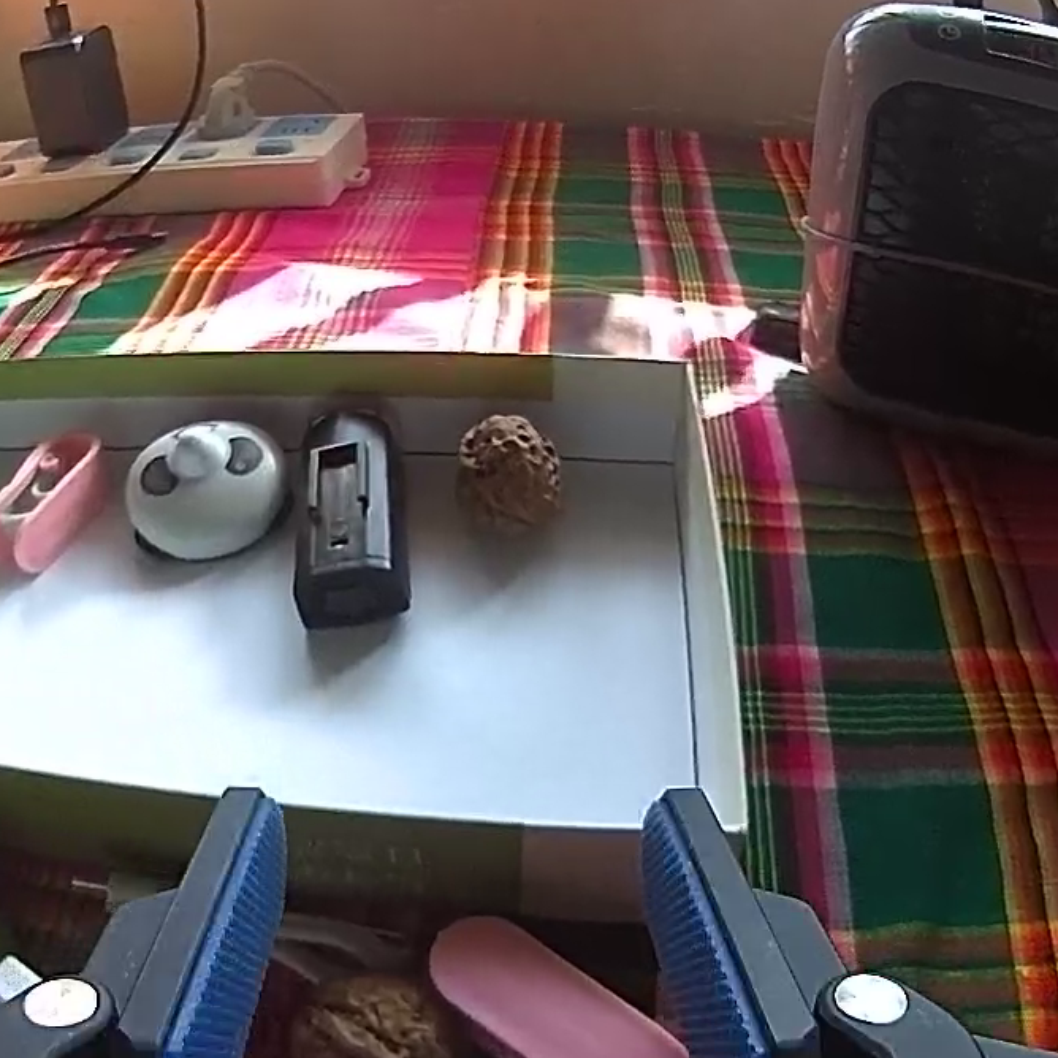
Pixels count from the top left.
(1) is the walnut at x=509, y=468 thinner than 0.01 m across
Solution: no
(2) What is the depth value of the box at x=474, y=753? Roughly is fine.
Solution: 0.21 m
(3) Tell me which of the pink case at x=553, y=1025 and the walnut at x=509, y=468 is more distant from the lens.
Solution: the walnut
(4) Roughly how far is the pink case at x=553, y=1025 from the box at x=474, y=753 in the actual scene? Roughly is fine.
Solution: 0.07 m
